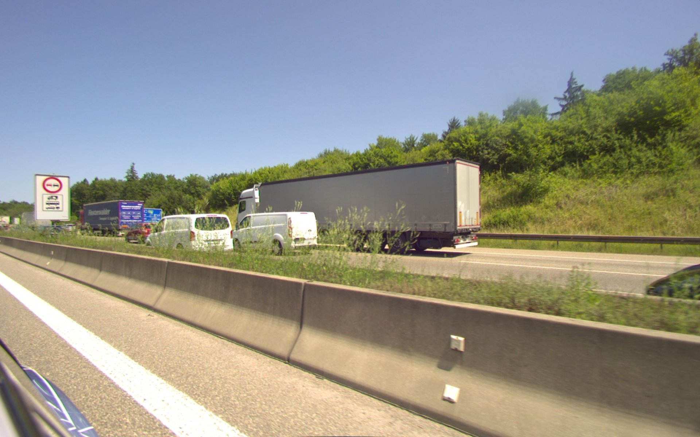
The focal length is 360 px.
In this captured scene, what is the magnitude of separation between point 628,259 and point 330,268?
11.0 meters

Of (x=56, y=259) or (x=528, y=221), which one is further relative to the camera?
(x=528, y=221)

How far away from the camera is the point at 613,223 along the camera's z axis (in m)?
19.9

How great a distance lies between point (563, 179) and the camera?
82.2 feet

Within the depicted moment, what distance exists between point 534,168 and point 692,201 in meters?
9.86

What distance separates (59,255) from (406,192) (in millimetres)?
12886

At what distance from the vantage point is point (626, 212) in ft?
65.9

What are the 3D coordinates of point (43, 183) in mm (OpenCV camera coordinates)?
(-13263, -1433, 16016)

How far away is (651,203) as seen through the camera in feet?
66.1

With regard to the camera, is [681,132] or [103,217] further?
[103,217]

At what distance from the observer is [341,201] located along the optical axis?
1893 centimetres

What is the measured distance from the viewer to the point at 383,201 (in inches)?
675

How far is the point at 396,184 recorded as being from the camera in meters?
16.7

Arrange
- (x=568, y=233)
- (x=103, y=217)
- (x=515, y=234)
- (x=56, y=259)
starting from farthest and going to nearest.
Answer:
(x=103, y=217)
(x=568, y=233)
(x=515, y=234)
(x=56, y=259)

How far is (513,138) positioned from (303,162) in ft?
84.1

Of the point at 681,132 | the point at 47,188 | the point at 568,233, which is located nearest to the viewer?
the point at 47,188

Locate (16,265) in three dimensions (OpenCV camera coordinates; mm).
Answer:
(-13080, 1859, 14522)

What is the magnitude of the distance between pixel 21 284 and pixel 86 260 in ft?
5.58

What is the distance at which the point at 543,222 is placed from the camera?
2216 cm

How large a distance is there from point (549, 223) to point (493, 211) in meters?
8.18

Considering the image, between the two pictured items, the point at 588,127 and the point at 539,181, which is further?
the point at 588,127

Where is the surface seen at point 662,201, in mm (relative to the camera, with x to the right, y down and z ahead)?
(17285, -839, 19752)

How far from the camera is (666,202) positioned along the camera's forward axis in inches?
766
